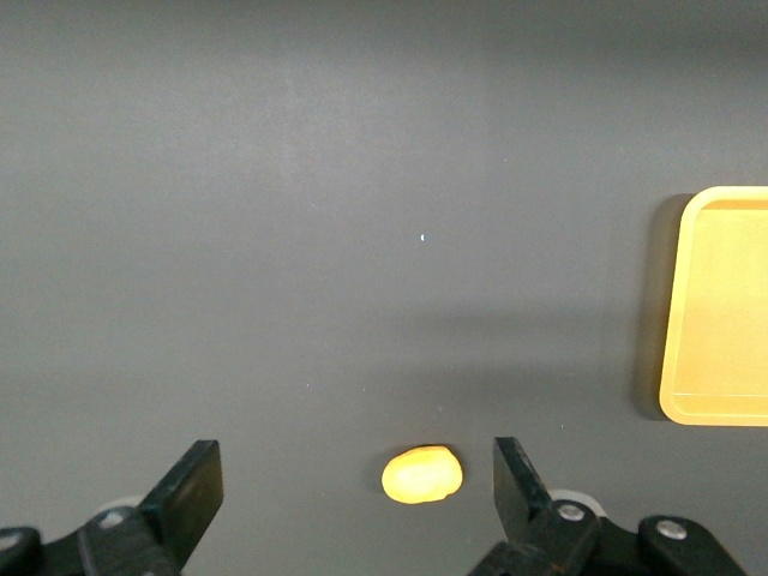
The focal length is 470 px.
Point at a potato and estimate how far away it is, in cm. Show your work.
Location: (424, 474)
Edge pixels: (382, 481), (462, 468)
Apparent size = sqrt((462 - 382)^2 + (481 - 468)^2) = 81 px
Real size: about 9.3 cm
Distance from the camera = focal length * real size / apparent size = 470 * 9.3 / 81 = 54.0 cm
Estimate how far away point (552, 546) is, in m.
0.092
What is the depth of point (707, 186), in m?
0.493
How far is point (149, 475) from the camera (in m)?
0.569
